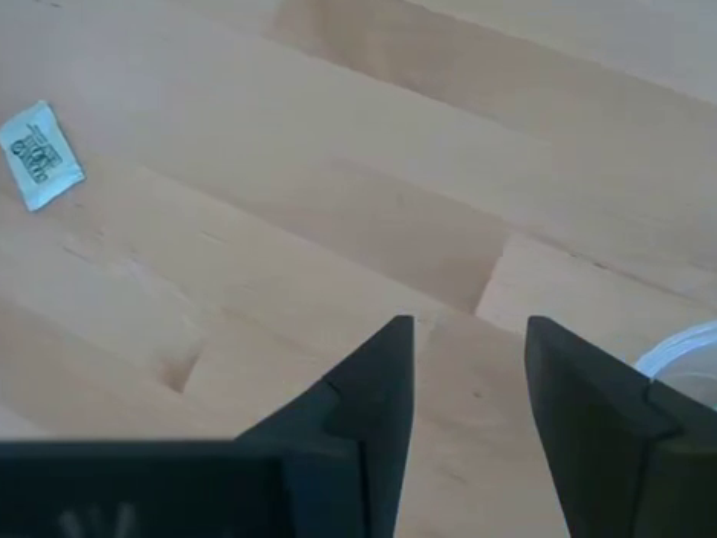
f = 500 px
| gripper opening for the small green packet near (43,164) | 3.6 centimeters |
